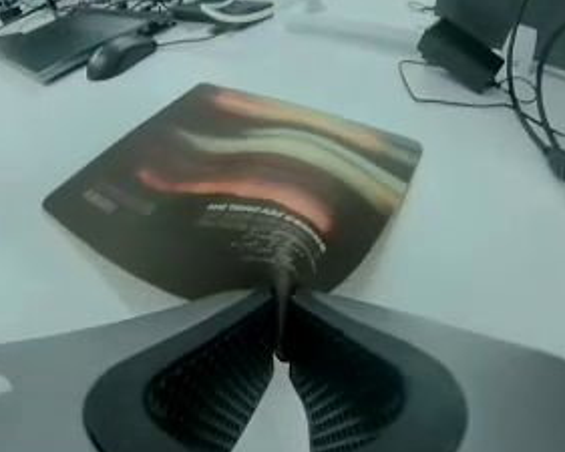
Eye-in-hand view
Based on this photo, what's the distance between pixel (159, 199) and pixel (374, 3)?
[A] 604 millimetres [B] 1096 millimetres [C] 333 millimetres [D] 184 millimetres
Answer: [A]
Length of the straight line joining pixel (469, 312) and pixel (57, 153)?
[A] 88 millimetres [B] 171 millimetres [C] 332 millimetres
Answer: [C]
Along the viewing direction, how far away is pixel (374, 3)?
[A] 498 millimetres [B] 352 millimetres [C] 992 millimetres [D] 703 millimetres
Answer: [A]
